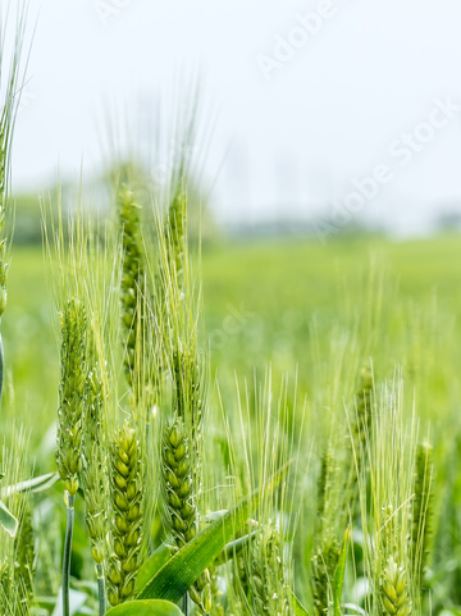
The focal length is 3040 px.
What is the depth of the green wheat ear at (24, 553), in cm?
143.5
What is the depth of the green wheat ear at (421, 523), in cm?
148.1
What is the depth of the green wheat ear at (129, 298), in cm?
145.7
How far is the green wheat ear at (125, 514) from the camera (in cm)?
135.7
